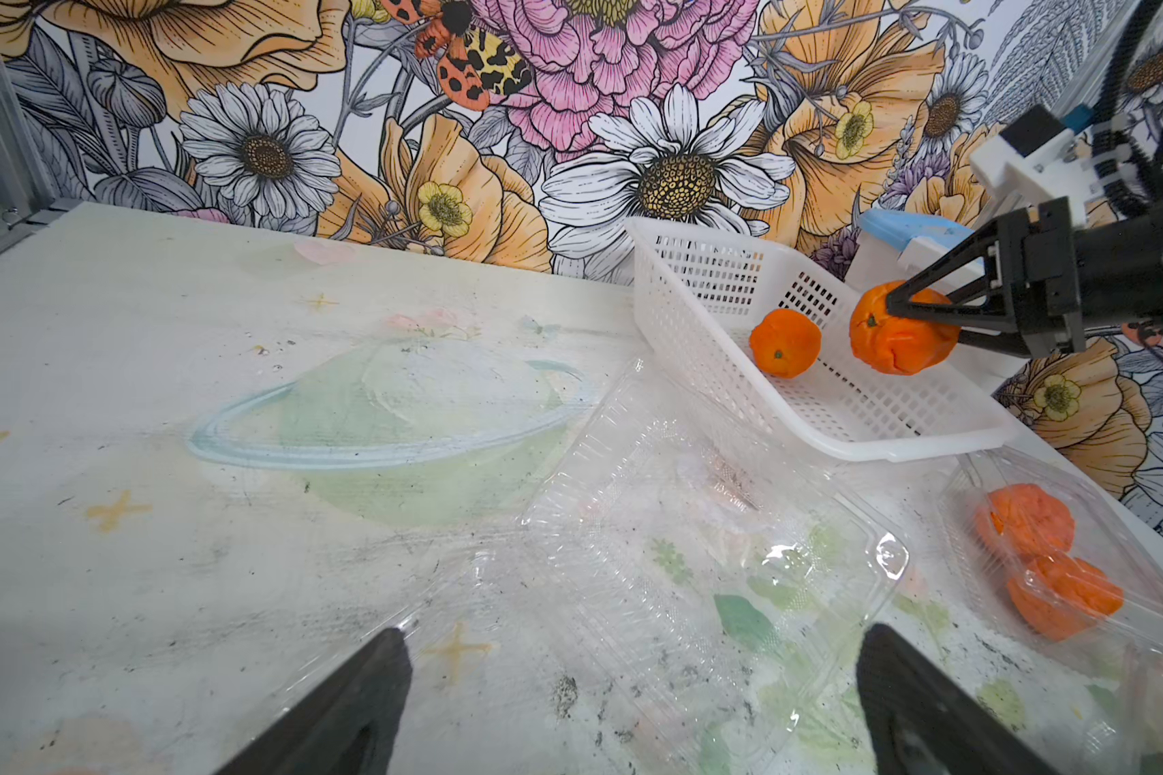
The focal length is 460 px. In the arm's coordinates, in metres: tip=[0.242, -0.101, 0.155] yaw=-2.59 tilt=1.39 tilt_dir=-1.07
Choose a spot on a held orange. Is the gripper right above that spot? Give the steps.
Held orange: pixel (899, 340)
Where the gripper would land: below the image
Error right in the image: about 0.208 m
Error up in the image: about 0.248 m
Image right, in the arm's axes = (cos(yaw), sin(yaw)) = (cos(-2.59), sin(-2.59)) = (-0.852, -0.524)
Image up, in the arm's axes = (-sin(yaw), cos(yaw)) = (0.524, -0.852)
Move = error right * image right + error up * image up = 0.208 * (-0.852, -0.524) + 0.248 * (0.524, -0.852) = (-0.047, -0.320) m
Target = tip + move = (0.242, -0.101) + (-0.047, -0.320) = (0.195, -0.421) m
Distance to move = sqrt((-0.047)^2 + (-0.320)^2) = 0.323 m
Lined up (within 0.02 m)? 0.323 >= 0.02, so no
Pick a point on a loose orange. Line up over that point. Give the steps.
Loose orange: pixel (785, 343)
Where the gripper would land: below the image
Error right in the image: about 0.200 m
Error up in the image: about 0.386 m
Image right, in the arm's axes = (cos(yaw), sin(yaw)) = (cos(-2.59), sin(-2.59)) = (-0.852, -0.524)
Image up, in the arm's axes = (-sin(yaw), cos(yaw)) = (0.524, -0.852)
Move = error right * image right + error up * image up = 0.200 * (-0.852, -0.524) + 0.386 * (0.524, -0.852) = (0.032, -0.434) m
Target = tip + move = (0.242, -0.101) + (0.032, -0.434) = (0.274, -0.535) m
Distance to move = sqrt(0.032^2 + (-0.434)^2) = 0.435 m
Already lined up (within 0.02 m)? 0.435 >= 0.02, so no
